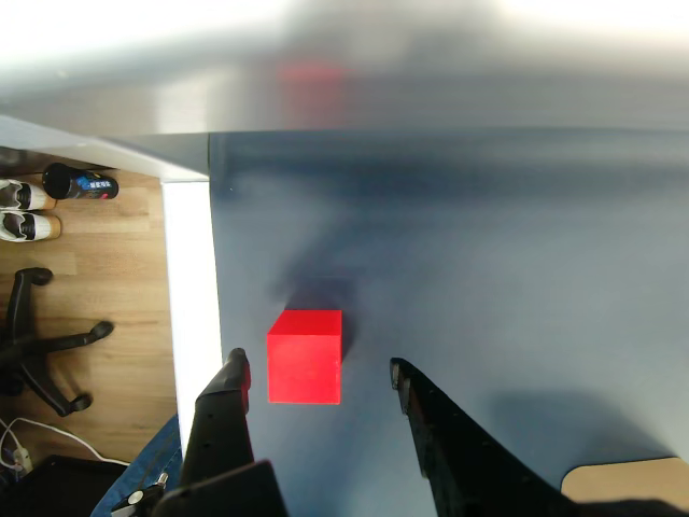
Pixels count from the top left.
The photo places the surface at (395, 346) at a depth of 17.2 centimetres.
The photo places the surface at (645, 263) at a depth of 15.8 centimetres.
